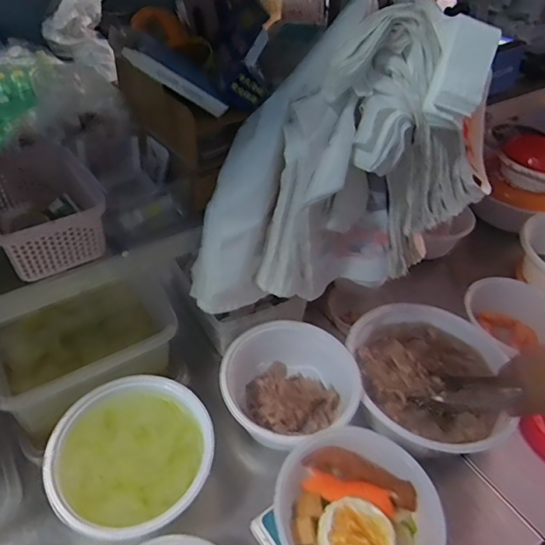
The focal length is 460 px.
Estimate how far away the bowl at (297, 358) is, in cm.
63.6
